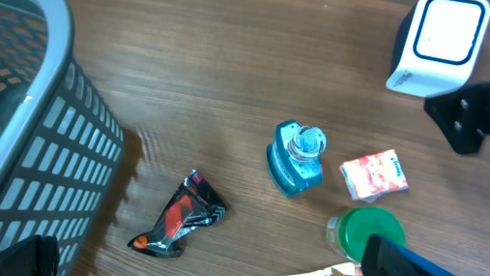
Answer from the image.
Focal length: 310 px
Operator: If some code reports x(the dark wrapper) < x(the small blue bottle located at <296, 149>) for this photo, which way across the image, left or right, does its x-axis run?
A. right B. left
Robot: A
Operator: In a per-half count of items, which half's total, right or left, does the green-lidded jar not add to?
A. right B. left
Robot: B
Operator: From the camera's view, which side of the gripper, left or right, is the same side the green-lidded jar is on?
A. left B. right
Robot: B
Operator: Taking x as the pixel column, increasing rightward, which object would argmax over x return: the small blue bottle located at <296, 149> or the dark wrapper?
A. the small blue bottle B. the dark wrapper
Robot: A
